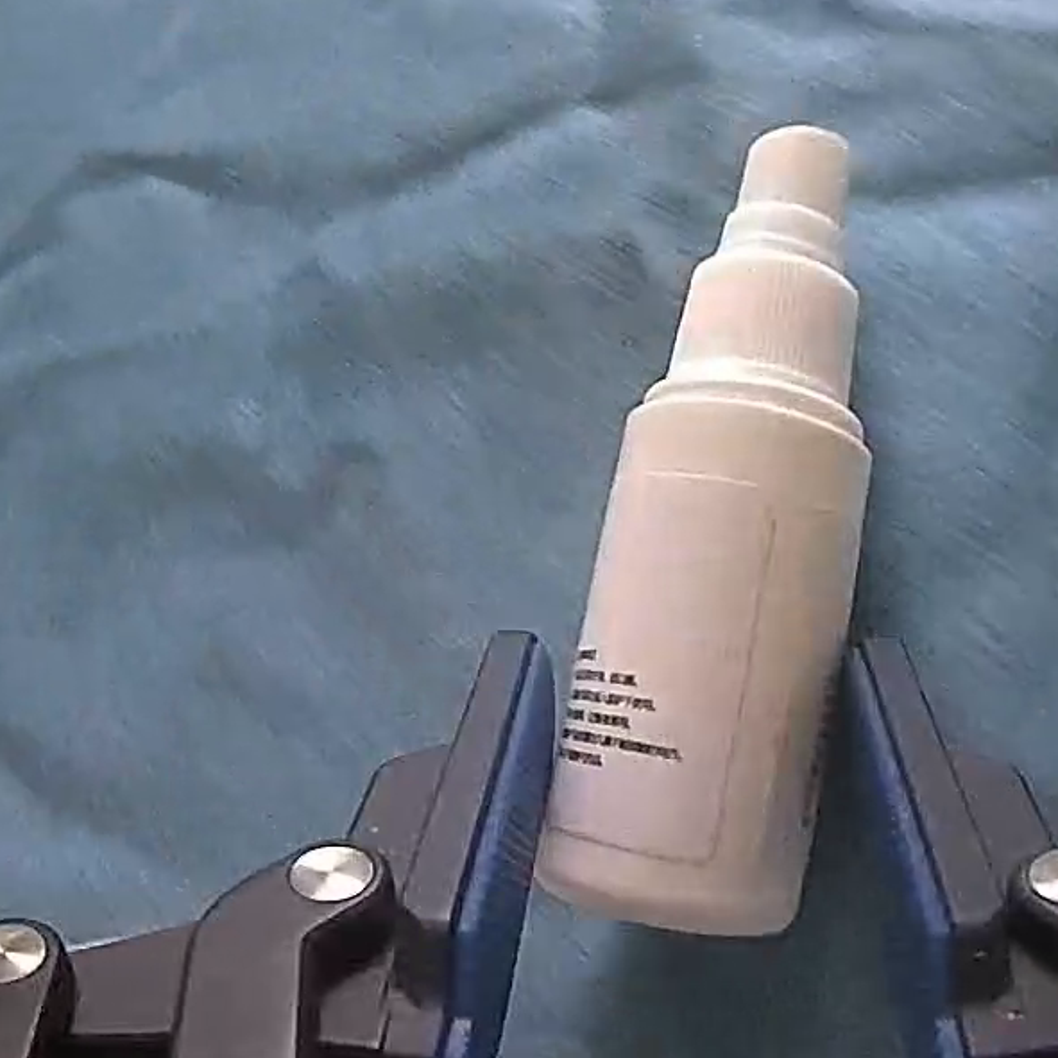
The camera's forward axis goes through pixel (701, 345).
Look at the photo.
Can you work out the 3D position of the white spray bottle relative to the camera? Please use x right, y down, z forward and give the numbers in inches.

(0.2, 0.8, 4.5)

